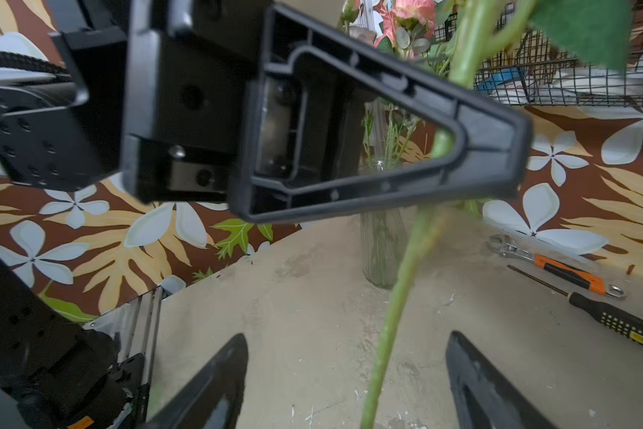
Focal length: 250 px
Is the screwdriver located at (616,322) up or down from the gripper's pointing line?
down
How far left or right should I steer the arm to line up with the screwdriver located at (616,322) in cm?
right by 35.2 centimetres
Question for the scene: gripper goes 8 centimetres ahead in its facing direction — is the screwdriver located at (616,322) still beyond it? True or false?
true
